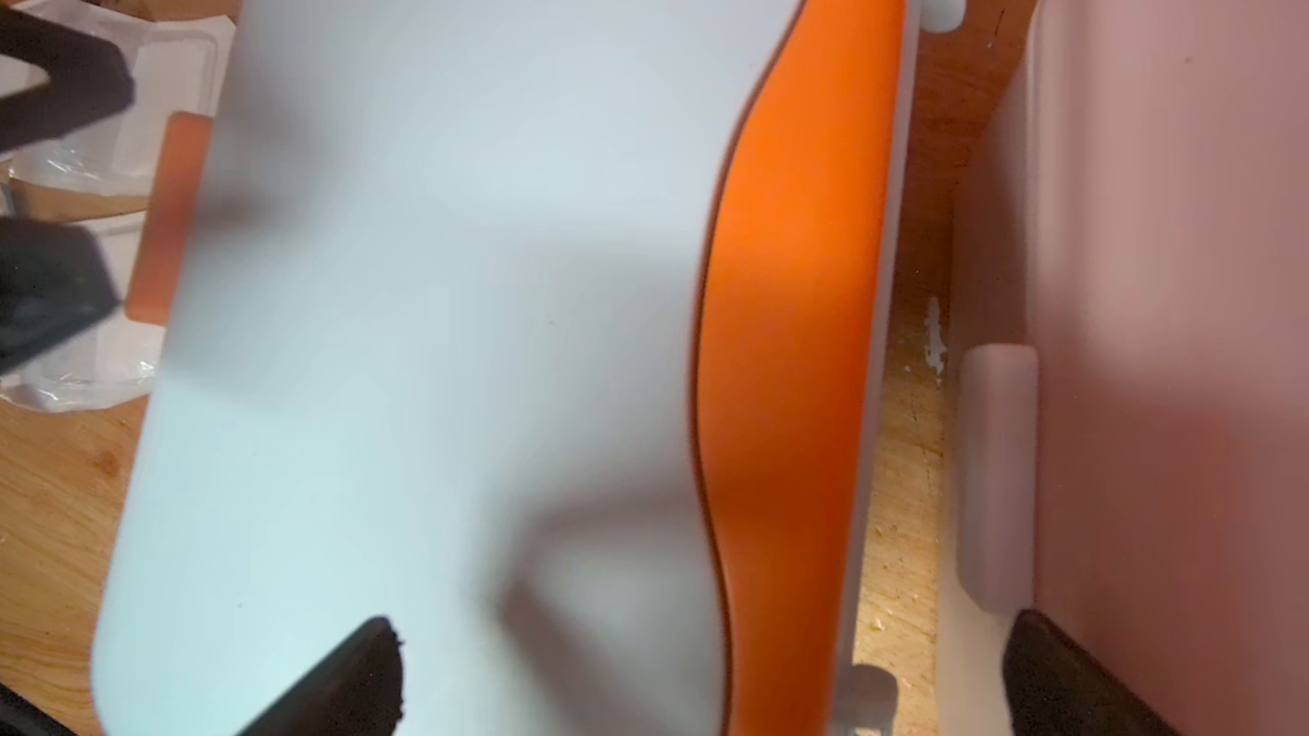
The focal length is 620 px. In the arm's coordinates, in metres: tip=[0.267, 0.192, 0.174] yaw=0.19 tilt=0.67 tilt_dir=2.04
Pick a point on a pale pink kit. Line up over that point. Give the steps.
Pale pink kit: pixel (1280, 235)
Where the gripper would land: (714, 643)
Offset right in the image: about 0.086 m
Offset up in the image: about 0.059 m
Image right, in the arm's axes = (cos(yaw), sin(yaw)) = (cos(0.19), sin(0.19)) = (0.982, 0.189)
Image up, in the arm's axes = (-sin(yaw), cos(yaw)) = (-0.189, 0.982)
Move = offset right * image right + offset up * image up = 0.086 * (0.982, 0.189) + 0.059 * (-0.189, 0.982) = (0.073, 0.074) m
Goal = tip + move = (0.267, 0.192) + (0.073, 0.074) = (0.340, 0.266) m
Length of the move = sqrt(0.073^2 + 0.074^2) = 0.104 m
Lined up already (within 0.02 m)? 0.104 >= 0.02, so no
